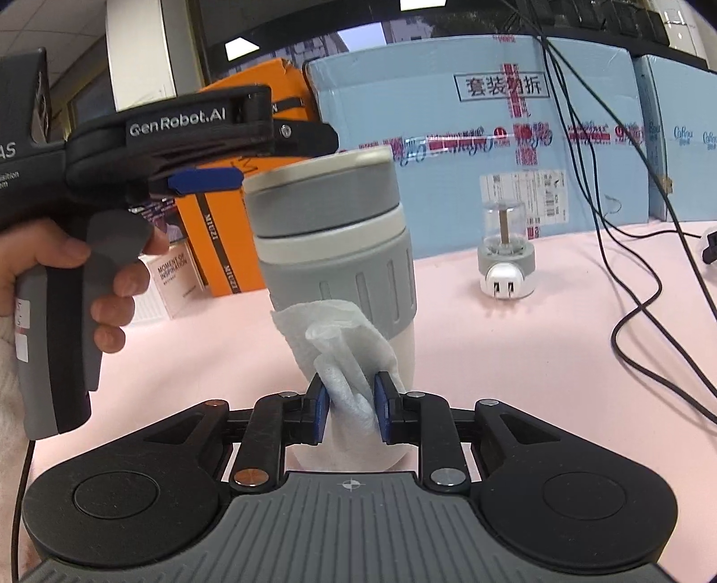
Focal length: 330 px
Input: Out of the spot at (563, 193) and the spot at (231, 541), which one is the farther away?
(1) the spot at (563, 193)
(2) the spot at (231, 541)
Output: 1
Input: Is the spot at (336, 97) more than 50 cm from where the picture was taken?
(1) Yes
(2) No
Output: 2
Input: Determine whether the spot at (335, 32) is positioned farther from the camera than the spot at (374, 67).
(1) No
(2) Yes
Output: 2
Input: The spot at (231, 541) is how far from the spot at (249, 207)?
(1) 57.0 cm
(2) 14.1 cm
(3) 28.4 cm
Output: 2
Input: Say which is nearer to the lens: the spot at (248, 32) or the spot at (249, 207).
(1) the spot at (249, 207)
(2) the spot at (248, 32)
Output: 1
